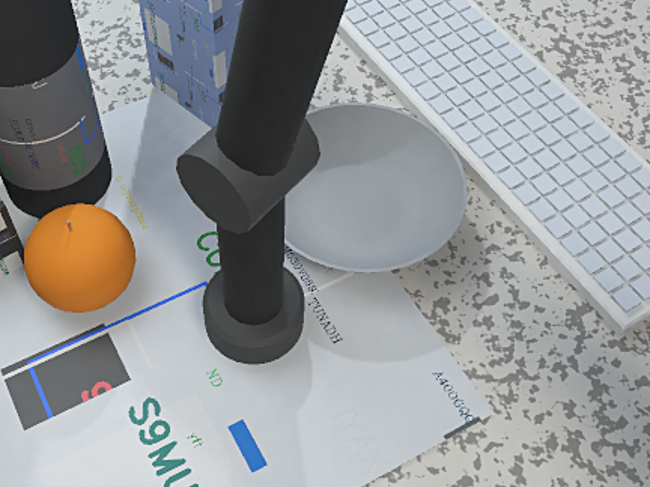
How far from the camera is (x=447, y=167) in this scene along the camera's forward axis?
0.710 m

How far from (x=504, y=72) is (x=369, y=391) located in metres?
0.332

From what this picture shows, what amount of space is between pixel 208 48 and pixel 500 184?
10.32 inches

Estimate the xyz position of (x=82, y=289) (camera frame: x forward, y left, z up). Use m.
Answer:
(0.604, 0.170, -0.032)

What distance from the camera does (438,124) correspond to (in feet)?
2.488

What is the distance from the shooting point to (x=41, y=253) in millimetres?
602

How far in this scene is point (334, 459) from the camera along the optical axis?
23.74 inches

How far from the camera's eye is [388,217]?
712 mm

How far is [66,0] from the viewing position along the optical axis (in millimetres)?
562

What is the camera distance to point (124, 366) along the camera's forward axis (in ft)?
2.074

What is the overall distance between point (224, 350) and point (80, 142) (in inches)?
7.50

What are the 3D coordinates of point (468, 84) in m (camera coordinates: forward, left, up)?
(0.782, -0.128, 0.142)

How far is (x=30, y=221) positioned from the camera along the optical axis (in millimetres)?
697
